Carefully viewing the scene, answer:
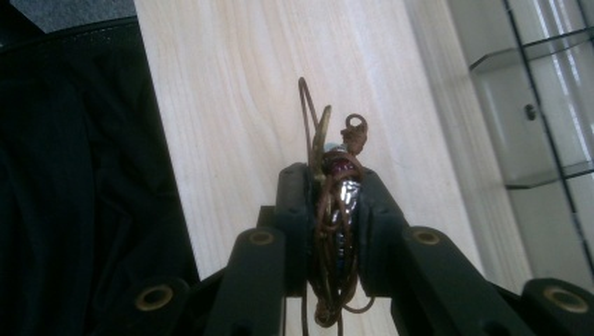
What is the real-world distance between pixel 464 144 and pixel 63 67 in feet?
1.124

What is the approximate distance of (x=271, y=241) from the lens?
0.229ft

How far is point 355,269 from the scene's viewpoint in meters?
0.084

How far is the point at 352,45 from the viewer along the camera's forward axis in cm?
15.8

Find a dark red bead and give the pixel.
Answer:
[341,168]

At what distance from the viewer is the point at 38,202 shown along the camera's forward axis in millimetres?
219

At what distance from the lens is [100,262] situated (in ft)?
0.768

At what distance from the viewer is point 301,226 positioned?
0.078 meters

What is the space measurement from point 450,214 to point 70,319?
0.265m

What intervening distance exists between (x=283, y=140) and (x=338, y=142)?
0.091 ft

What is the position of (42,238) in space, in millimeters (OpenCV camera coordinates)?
(-180, 51, 215)

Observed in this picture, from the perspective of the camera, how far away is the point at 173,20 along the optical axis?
6.42 inches

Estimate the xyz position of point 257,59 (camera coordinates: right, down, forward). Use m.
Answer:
(-0.021, -0.057, 0.160)

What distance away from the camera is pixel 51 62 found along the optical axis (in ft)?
0.973

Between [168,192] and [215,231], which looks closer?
[215,231]

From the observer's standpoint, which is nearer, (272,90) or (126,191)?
(272,90)

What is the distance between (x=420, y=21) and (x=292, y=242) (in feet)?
0.463

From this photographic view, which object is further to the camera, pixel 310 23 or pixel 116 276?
pixel 116 276
